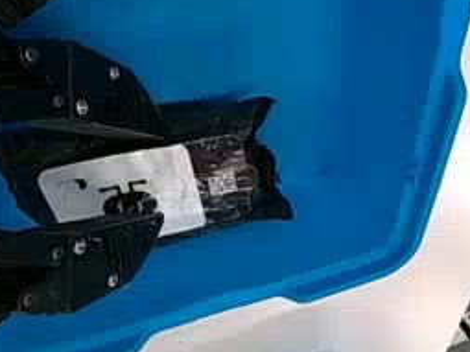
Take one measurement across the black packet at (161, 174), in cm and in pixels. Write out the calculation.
Physical size ≈ 12.1 cm
Edge pixels: (16, 198), (274, 156)
Apparent size = sqrt((274 - 16)^2 + (198 - 156)^2) = 261 px
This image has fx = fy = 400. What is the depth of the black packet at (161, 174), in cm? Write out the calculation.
Depth = focal length * physical size / apparent size = 400 * 12.1 / 261 = 18.5 cm
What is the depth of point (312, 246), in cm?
23.7
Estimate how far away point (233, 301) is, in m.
0.216
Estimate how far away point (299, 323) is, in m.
0.386
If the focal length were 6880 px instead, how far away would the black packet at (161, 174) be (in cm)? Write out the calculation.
Depth = focal length * physical size / apparent size = 6880 * 12.1 / 261 = 319.0 cm
